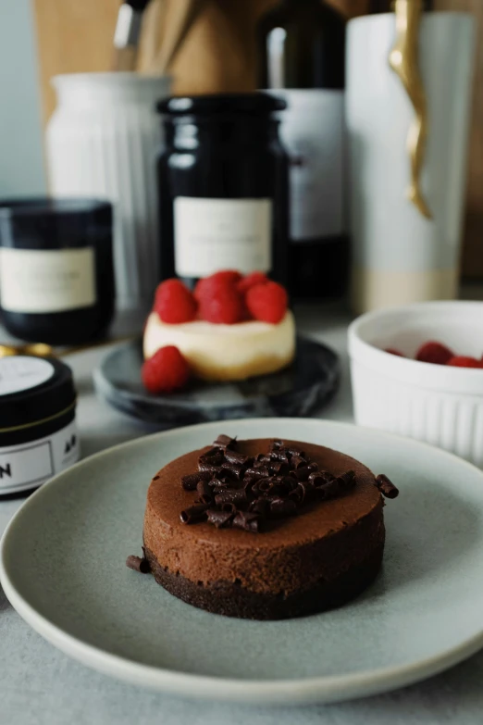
Question: Can I get the width of the chocolate cake?
Answer: 0.095 meters.

Question: will need to grip the dark glass jar near (222,187), how wide is it
Answer: 0.079 meters.

Question: Actual length of the white ribbed jar near (113,164), please.
Answer: 0.162 meters.

Question: What's the biggest dimension of the marble coaster?
Answer: 0.127 meters.

Question: From end to end, how long is the jar lid near (222,104)?
Answer: 0.077 meters.

Question: How long do you think the tall white vase near (385,160) is?
Answer: 0.186 meters.

